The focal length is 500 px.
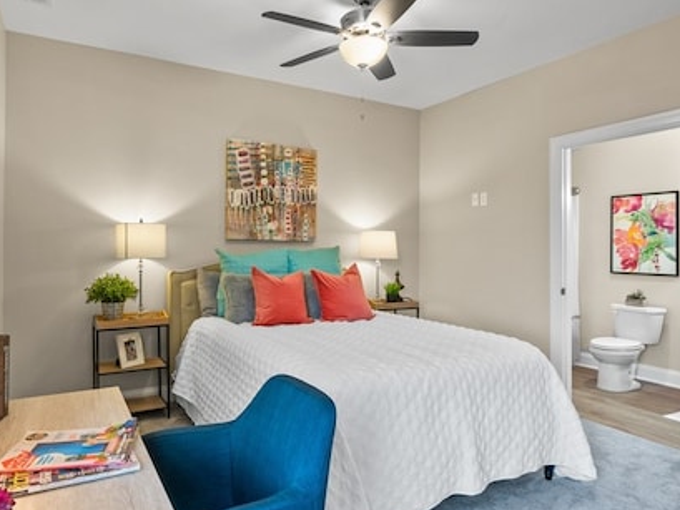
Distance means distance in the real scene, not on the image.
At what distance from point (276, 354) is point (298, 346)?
21 cm

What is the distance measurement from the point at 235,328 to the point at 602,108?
2954mm

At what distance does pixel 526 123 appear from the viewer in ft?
13.7

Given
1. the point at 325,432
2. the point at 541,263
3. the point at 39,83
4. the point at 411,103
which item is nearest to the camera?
the point at 325,432

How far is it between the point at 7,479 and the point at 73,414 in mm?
473

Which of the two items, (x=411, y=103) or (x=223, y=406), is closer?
(x=223, y=406)

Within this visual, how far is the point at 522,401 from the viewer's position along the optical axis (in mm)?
2466

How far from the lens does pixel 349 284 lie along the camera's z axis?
3.62m

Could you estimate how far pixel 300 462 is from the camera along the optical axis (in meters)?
1.28

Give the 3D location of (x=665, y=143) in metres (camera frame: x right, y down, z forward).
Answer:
(3.00, -1.04, 4.83)

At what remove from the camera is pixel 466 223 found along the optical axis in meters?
4.74

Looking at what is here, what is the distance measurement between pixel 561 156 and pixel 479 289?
52.3 inches

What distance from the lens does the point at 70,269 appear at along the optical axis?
349 centimetres

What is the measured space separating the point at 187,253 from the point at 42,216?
105cm

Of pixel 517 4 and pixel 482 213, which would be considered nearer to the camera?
pixel 517 4

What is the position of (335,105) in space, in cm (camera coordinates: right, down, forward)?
(-6, -140, 468)

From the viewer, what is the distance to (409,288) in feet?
17.1

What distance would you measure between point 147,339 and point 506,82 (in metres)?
3.61

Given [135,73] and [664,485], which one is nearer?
[664,485]

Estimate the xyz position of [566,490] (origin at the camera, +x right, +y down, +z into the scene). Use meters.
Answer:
(1.11, 1.17, 2.59)

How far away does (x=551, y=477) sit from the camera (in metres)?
2.70

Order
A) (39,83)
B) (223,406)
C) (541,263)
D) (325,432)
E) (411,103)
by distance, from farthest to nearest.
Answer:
(411,103) > (541,263) > (39,83) > (223,406) > (325,432)

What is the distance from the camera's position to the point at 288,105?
4.40 metres
